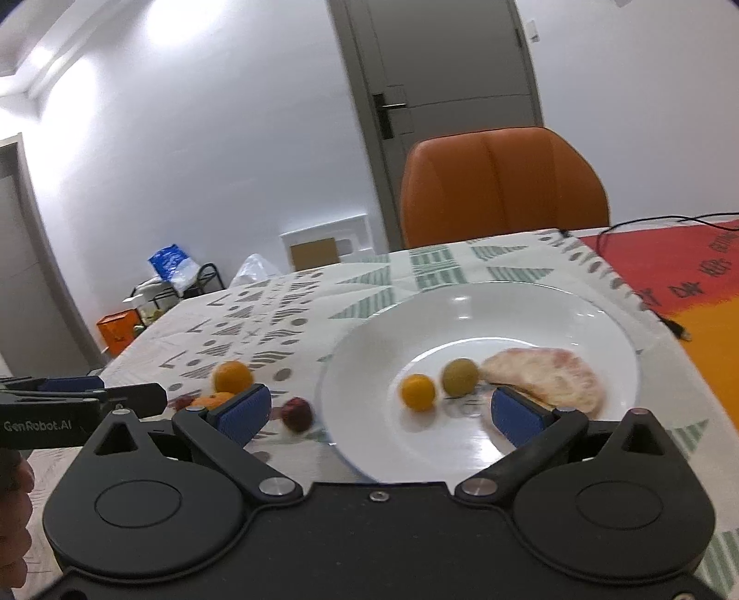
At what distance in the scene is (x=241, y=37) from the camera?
1.26 metres

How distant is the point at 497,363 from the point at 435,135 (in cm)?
152.6

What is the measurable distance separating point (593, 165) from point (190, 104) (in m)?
1.97

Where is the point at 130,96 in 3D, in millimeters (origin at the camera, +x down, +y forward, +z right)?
(-1263, 1376, -1510)

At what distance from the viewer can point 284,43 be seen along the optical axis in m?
1.29

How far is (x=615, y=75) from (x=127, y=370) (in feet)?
4.61

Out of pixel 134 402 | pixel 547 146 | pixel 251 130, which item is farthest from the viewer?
pixel 251 130

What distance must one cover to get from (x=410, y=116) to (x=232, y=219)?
1083 mm

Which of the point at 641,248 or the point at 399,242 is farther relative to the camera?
the point at 399,242

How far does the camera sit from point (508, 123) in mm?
1422

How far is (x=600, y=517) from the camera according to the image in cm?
4.1

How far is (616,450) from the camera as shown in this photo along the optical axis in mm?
59

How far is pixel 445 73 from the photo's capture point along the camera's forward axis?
1.34 m

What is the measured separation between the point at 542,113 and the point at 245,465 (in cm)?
183.2

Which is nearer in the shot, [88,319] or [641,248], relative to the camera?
[641,248]

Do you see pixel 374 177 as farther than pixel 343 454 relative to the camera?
Yes

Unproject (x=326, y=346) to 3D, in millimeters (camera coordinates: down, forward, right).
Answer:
(40, 323, -50)

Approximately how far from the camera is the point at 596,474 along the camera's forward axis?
5.3 cm

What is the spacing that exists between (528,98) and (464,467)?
174.3 centimetres

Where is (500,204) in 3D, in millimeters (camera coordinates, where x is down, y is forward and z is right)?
(-227, 720, 273)

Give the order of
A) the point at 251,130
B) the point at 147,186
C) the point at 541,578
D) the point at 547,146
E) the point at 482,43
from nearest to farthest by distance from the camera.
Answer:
the point at 541,578
the point at 547,146
the point at 482,43
the point at 251,130
the point at 147,186

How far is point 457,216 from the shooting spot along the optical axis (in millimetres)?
688

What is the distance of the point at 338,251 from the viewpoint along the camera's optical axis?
1760 mm
